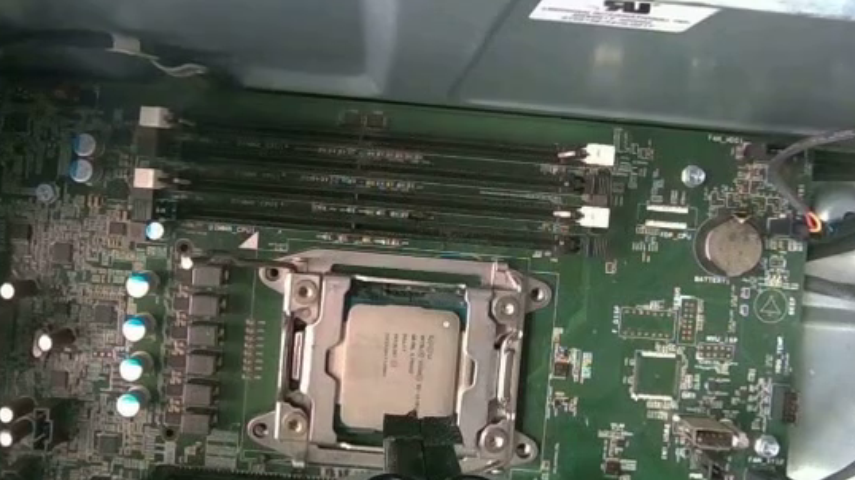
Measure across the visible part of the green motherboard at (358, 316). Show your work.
Actual span ≈ 28.4 cm
Edges: (15, 329), (798, 300)
Apparent span = sqrt((798 - 15)^2 + (329 - 300)^2) = 784 px
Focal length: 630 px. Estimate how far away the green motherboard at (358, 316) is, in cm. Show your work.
Distance from the camera = focal length * actual span / apparent span = 630 * 28.4 / 784 = 22.8 cm
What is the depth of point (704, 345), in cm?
22.7
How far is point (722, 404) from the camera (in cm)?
22.7
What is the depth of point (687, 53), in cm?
13.8
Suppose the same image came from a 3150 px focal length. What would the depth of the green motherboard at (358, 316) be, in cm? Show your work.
Distance from the camera = focal length * actual span / apparent span = 3150 * 28.4 / 784 = 114.1 cm
